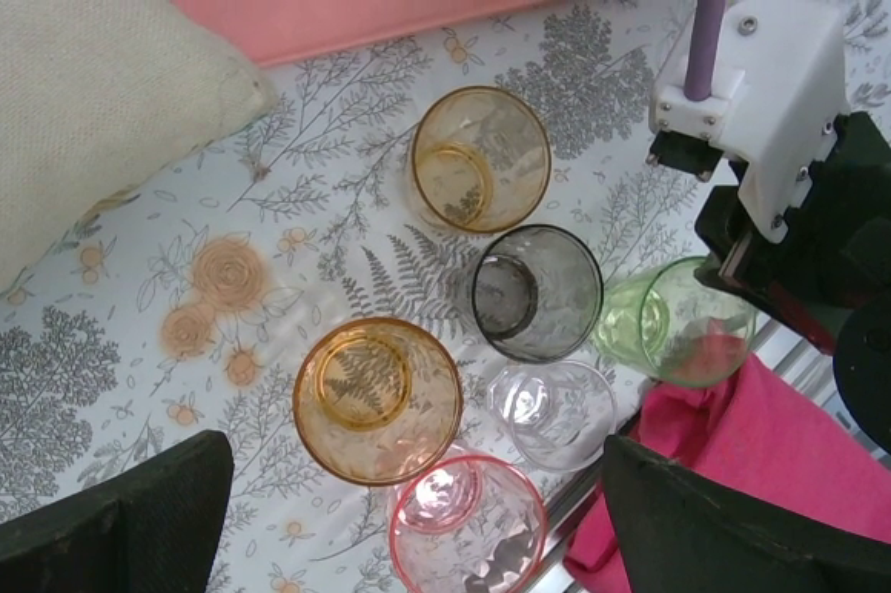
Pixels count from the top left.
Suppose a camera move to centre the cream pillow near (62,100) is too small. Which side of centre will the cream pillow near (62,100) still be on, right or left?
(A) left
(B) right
(A)

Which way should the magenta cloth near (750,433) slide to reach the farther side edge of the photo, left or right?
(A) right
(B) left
(B)

